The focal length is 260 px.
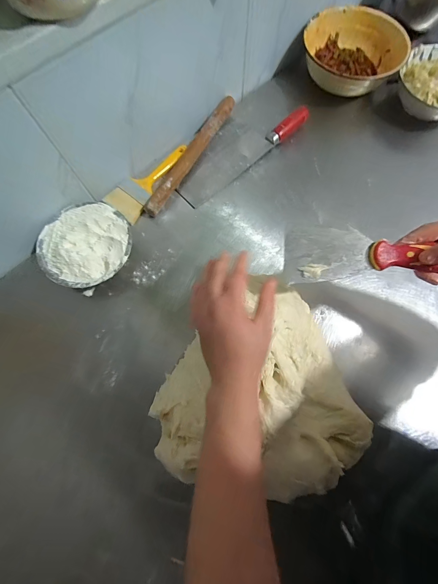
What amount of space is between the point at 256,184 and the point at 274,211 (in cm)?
6.4

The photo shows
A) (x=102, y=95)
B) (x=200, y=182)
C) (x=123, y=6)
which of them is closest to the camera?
(x=123, y=6)

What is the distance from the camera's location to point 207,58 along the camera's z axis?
462mm

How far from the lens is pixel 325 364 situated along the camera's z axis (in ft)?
1.212

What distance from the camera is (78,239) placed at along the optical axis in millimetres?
440

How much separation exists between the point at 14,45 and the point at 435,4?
0.820 m

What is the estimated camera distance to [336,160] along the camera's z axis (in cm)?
56.6

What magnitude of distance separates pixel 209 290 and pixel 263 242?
0.239 meters

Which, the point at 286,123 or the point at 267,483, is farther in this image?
the point at 286,123

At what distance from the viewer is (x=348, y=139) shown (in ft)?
1.929

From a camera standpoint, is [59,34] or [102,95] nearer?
[59,34]

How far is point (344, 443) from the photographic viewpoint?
34.5 centimetres

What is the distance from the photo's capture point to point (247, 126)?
0.540 m

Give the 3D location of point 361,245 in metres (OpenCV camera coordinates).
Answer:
(0.163, -0.053, 0.302)

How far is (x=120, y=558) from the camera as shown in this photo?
0.360m

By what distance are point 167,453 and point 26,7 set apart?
0.509 m

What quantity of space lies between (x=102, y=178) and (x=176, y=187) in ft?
0.435

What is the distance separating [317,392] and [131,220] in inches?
16.61

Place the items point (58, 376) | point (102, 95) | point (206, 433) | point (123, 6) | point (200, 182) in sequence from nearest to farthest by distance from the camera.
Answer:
1. point (206, 433)
2. point (123, 6)
3. point (102, 95)
4. point (58, 376)
5. point (200, 182)

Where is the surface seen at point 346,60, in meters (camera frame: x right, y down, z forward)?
(0.283, -0.512, 0.585)

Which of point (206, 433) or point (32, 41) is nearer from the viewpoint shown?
point (206, 433)

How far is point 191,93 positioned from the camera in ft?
1.633

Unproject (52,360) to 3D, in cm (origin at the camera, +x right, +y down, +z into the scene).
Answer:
(-29.3, 12.1, 46.5)
